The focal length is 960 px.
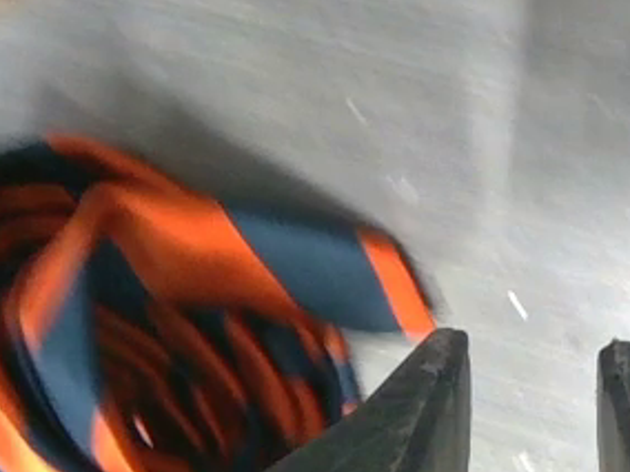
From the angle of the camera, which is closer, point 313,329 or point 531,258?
point 531,258

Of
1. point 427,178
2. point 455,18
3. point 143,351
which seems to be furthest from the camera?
point 143,351

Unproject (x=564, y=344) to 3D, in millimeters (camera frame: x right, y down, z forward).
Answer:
(52, 23, 195)

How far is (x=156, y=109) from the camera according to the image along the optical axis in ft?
0.669

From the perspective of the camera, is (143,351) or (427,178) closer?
(427,178)

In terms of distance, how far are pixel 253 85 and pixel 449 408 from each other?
0.294 ft

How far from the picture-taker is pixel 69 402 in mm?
187

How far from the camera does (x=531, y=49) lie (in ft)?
0.496

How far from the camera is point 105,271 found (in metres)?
0.197

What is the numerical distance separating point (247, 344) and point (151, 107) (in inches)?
2.01

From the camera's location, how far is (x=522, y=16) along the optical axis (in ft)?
0.484

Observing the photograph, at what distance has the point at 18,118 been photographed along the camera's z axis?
0.227 meters

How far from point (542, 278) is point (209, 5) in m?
0.079

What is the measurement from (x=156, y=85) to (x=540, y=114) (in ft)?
0.259

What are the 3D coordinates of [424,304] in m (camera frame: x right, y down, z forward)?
(0.023, 0.014, 0.199)

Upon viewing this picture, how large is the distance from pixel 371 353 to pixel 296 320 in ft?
0.075

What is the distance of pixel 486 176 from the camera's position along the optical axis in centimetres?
17.3

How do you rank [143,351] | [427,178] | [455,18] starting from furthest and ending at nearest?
[143,351]
[427,178]
[455,18]

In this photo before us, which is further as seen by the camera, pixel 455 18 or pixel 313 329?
pixel 313 329

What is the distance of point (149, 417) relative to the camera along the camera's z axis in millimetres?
202

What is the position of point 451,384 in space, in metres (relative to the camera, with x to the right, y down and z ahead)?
(0.017, 0.019, 0.121)

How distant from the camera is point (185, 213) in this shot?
0.194m
